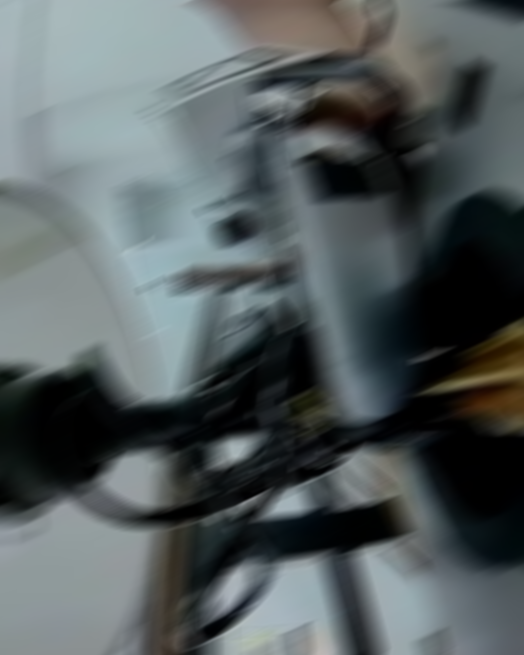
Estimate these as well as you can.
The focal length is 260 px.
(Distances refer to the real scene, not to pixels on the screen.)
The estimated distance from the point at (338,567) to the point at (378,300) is 13 inches.
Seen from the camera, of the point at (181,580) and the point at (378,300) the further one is the point at (181,580).
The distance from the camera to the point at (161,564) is 8 inches.
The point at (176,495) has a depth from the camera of 12 inches.
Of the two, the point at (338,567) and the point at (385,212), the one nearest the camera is the point at (385,212).
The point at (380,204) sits 3 inches from the camera.
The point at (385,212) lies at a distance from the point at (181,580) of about 14 inches.
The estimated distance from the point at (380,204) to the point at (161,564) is 14 inches.
